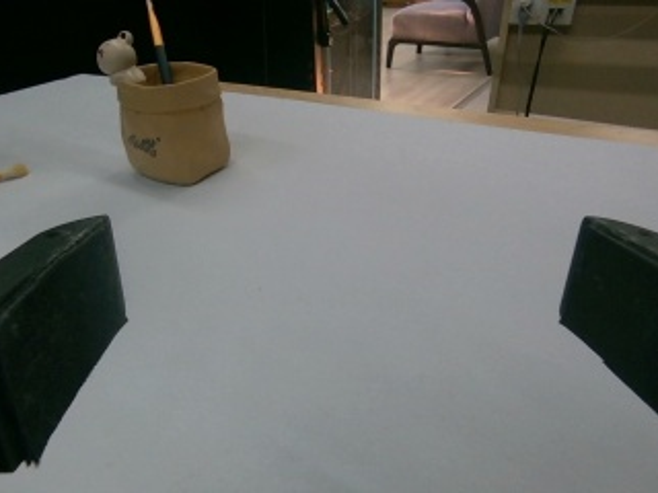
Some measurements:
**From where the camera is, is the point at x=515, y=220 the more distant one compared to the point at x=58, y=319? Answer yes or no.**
Yes

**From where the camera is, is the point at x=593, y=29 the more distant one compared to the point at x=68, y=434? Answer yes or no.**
Yes

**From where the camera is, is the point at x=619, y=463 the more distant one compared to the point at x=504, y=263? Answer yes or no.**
No

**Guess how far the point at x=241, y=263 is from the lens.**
25.6 cm

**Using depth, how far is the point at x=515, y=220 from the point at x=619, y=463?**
15.8 cm

